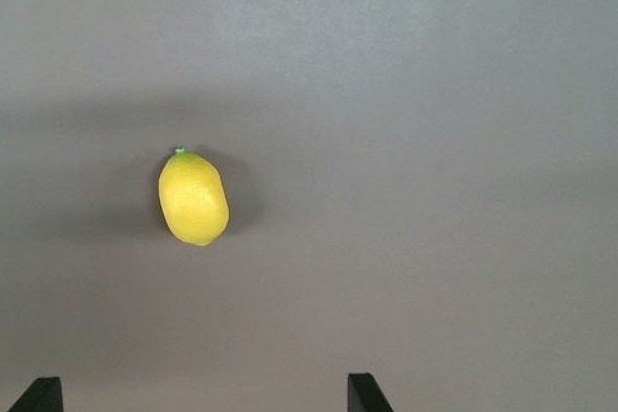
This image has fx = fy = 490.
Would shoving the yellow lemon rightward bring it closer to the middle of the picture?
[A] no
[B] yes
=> [B]
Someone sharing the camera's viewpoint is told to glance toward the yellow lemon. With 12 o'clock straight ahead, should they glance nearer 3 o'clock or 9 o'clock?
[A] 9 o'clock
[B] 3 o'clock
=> [A]
